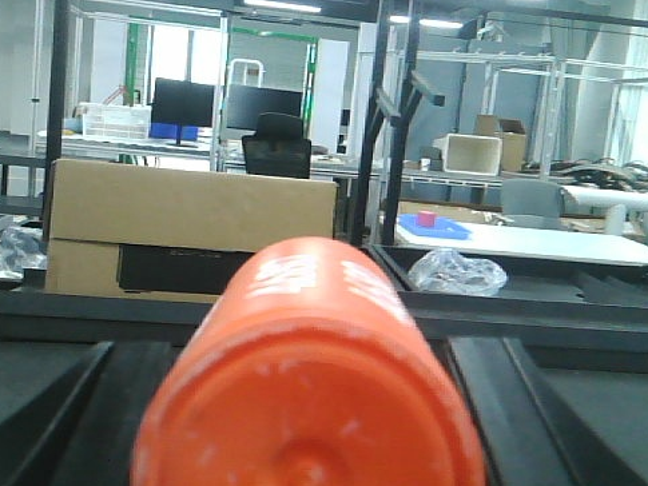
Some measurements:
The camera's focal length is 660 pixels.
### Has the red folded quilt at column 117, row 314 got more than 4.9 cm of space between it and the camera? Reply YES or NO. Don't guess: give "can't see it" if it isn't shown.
can't see it

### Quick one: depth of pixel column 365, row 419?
Approx. 8.3 cm.

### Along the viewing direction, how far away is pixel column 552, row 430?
Approx. 8.8 cm.

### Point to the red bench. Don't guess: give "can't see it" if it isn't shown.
can't see it

